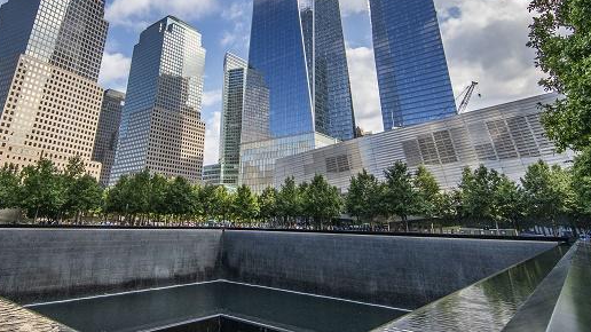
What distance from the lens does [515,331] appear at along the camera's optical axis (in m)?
3.60

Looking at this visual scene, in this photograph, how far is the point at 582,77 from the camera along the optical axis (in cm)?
1096

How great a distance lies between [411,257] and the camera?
21.8 m

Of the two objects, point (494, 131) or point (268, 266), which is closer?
point (268, 266)

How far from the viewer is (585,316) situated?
424 centimetres

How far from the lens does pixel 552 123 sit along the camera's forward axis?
14101 mm

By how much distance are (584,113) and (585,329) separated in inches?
386

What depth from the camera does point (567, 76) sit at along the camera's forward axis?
40.4ft

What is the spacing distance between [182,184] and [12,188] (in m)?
23.1

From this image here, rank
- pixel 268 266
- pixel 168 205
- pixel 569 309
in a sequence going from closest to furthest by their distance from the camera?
pixel 569 309 → pixel 268 266 → pixel 168 205

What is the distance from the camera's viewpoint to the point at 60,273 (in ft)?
59.8

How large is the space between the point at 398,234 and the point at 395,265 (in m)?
2.81

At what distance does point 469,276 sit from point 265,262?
12.8 m

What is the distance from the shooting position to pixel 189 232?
87.0ft

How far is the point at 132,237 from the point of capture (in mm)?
22472

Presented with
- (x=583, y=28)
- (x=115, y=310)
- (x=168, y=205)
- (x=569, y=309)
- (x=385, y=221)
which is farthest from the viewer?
(x=385, y=221)

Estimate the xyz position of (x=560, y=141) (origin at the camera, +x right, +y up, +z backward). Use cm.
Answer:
(891, 86, -1395)

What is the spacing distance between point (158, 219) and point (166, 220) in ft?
9.83

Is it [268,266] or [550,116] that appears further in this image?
[268,266]

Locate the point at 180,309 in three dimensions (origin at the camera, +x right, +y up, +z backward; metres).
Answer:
(-6.55, -7.98, -18.55)

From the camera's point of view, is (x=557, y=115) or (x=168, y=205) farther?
(x=168, y=205)

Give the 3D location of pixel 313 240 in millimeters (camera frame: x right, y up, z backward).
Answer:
(898, -5231, -24961)

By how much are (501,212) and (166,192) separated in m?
47.2
